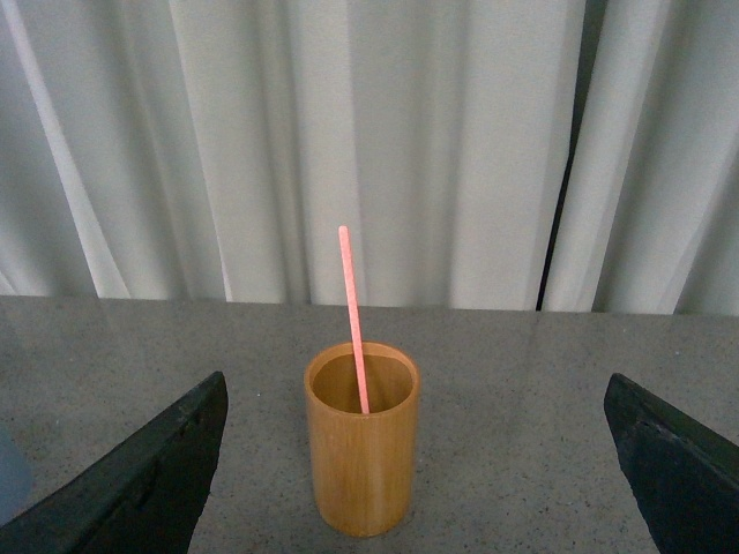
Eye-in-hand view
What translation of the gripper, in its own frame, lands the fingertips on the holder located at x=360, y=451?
left 1.5 cm, down 18.0 cm, forward 13.2 cm
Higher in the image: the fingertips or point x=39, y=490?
the fingertips
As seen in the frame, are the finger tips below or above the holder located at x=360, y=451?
above
